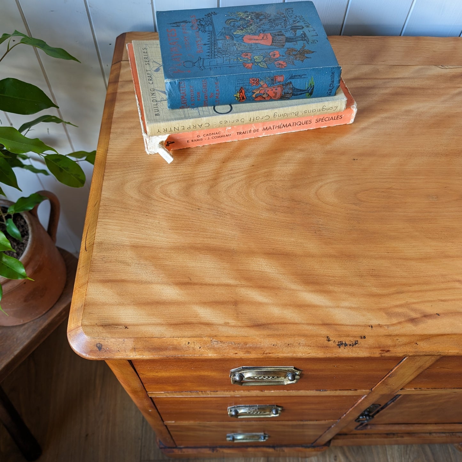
[INFO] true length of the orange book at 238,130: 25.4 cm
[INFO] measured depth of the green leaf at 48,49: 76.6 cm
[INFO] size winner the brass drawer handle at 264,375 or the cream coloured book at 210,114: The cream coloured book
